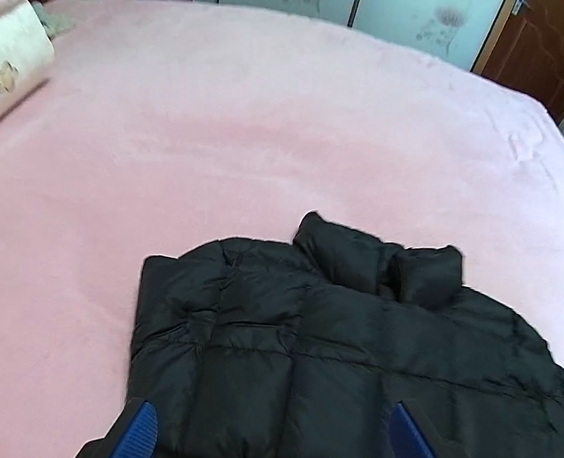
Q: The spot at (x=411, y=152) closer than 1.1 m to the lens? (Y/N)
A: Y
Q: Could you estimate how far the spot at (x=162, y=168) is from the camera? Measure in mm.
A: 542 mm
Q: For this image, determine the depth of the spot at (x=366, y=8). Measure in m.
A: 1.723 m
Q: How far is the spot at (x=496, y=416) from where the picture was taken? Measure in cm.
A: 29.4 cm
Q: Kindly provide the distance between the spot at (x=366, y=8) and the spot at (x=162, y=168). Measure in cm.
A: 174.0 cm
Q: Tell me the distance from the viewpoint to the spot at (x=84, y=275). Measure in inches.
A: 15.7 in
